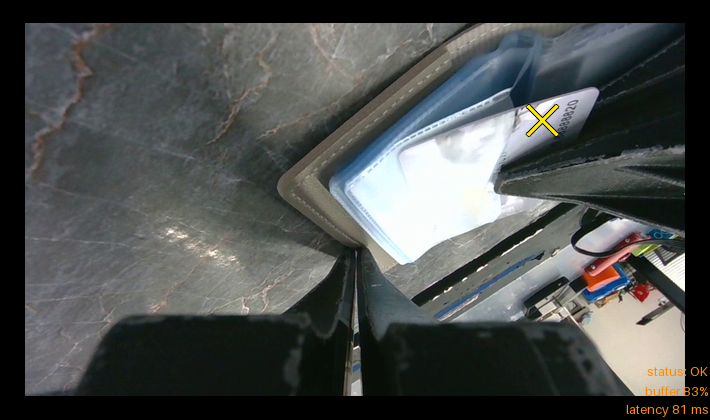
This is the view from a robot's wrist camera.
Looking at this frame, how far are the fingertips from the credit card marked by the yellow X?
The credit card marked by the yellow X is located 8.8 centimetres from the end effector's fingertips.
